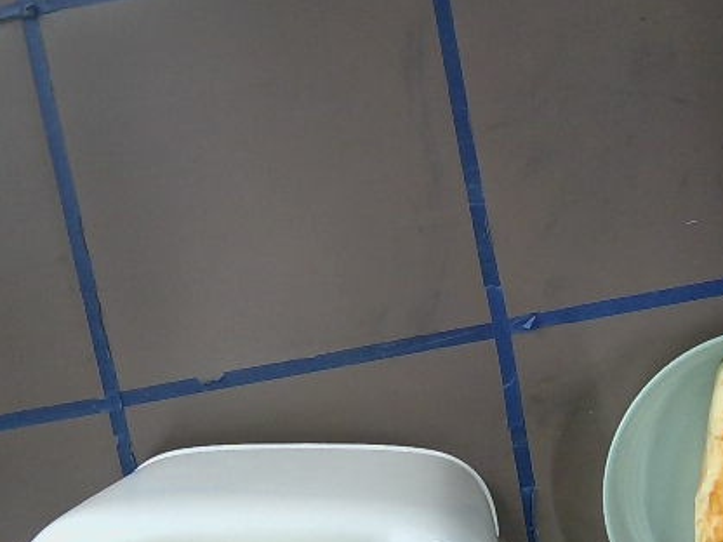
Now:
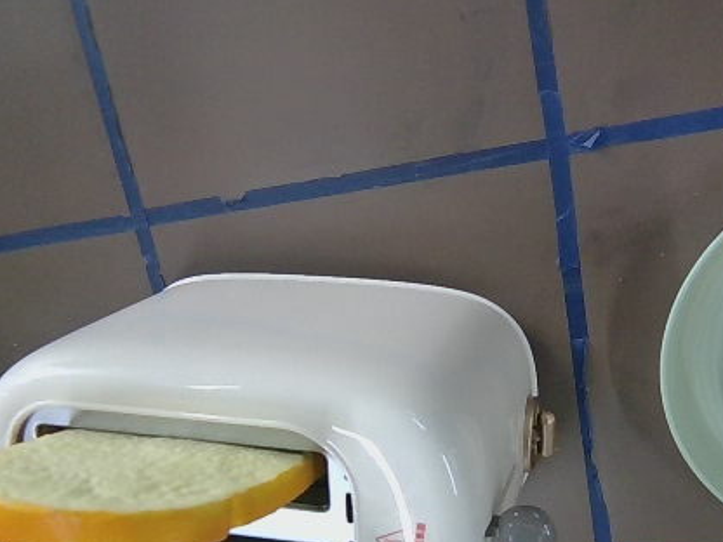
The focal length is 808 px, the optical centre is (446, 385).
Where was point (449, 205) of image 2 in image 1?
[411, 378]
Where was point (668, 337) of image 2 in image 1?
[607, 478]
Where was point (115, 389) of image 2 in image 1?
[162, 541]
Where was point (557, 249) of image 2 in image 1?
[505, 411]
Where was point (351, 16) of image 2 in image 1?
[327, 228]
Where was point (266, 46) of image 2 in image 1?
[250, 250]
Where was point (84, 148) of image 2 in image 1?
[63, 338]
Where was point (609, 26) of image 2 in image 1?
[538, 238]
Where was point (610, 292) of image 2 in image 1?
[551, 445]
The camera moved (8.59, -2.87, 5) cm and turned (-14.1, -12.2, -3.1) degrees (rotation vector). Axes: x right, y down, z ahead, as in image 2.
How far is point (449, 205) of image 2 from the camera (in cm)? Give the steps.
In image 1: (411, 378)
Lens distortion: small
With the camera's turn undone = (411, 378) rotated by (14.1, 12.2, 3.1) degrees = (593, 175)
Parallax in x = 593 - 449 = 144 px
Pixels from centre = 593 - 446 = 147 px
Depth = (focal length * move right - pixels from centre * move ahead) / parallax = (808 * 8.59 - 147 * 5) / 144 = (6940.72 - 735) / 144 = 6205.72 / 144 = 43.1 cm
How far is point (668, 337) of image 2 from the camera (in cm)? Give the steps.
In image 1: (607, 478)
Lens distortion: small
With the camera's turn undone = (607, 478) rotated by (14.1, 12.2, 3.1) degrees = (798, 291)
Parallax in x = 798 - 668 = 130 px
Pixels from centre = 798 - 446 = 352 px
Depth = (focal length * move right - pixels from centre * move ahead) / parallax = (808 * 8.59 - 352 * 5) / 130 = (6940.72 - 1760) / 130 = 5180.72 / 130 = 39.9 cm
